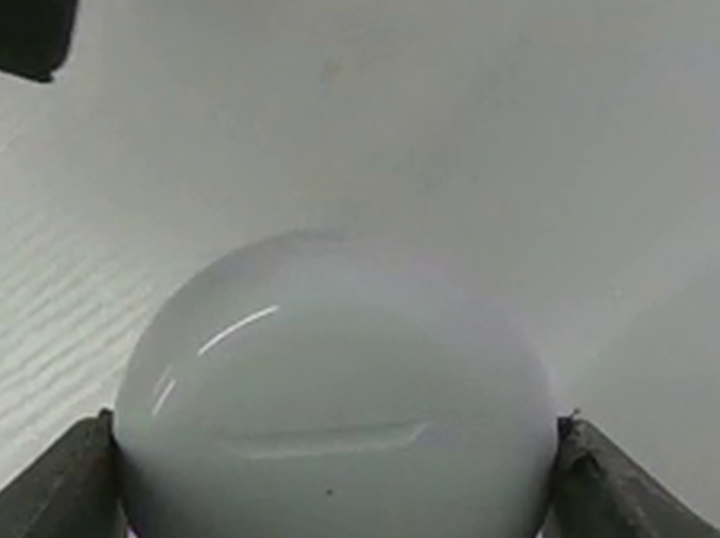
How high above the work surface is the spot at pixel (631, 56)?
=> around 0.000 m
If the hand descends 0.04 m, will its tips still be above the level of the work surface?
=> yep
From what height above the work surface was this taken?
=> around 0.244 m
